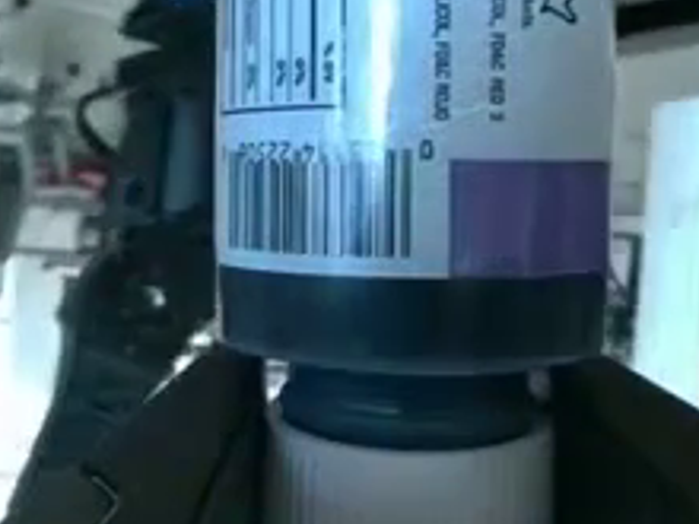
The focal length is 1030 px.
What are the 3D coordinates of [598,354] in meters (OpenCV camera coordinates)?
(0.022, 0.008, 0.094)

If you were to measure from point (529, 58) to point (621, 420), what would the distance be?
3.0 cm

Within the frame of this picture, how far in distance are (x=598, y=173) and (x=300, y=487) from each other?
1.49 inches

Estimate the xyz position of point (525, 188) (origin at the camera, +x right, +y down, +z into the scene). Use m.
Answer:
(0.015, -0.006, 0.087)

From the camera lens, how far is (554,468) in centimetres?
9.7

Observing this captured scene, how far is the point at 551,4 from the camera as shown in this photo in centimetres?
8.6

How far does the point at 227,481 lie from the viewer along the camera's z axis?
77 millimetres

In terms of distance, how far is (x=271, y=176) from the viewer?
8.9 centimetres

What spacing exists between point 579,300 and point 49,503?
0.047m

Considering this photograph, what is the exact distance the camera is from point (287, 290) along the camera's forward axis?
0.291 ft

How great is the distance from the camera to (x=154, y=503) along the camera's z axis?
0.069 meters

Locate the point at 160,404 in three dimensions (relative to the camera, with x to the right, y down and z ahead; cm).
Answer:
(-1.6, 1.2, 8.7)

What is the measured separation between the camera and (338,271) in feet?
0.284

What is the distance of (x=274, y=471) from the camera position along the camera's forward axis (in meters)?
0.093

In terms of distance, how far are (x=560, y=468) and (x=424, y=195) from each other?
29 millimetres

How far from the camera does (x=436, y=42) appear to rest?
8.4 centimetres
